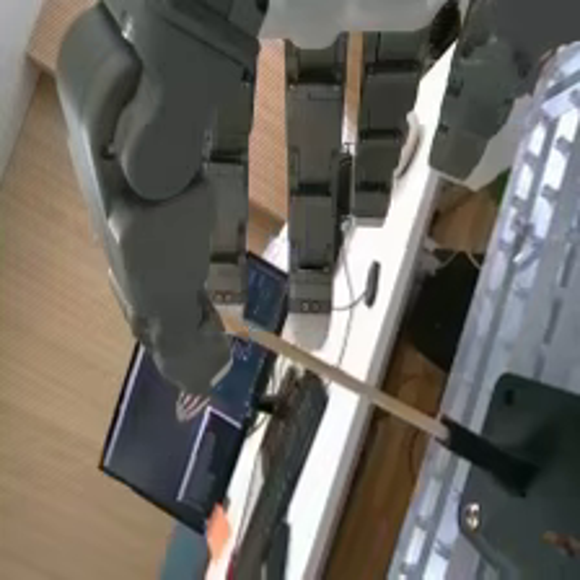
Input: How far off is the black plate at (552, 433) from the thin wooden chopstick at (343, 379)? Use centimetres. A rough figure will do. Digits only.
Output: 10
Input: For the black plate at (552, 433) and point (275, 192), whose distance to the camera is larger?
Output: point (275, 192)
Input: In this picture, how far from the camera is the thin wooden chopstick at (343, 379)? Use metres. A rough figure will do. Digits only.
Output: 0.17
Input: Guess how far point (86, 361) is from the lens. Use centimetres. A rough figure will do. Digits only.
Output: 242
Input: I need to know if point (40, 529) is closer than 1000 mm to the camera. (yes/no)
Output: No
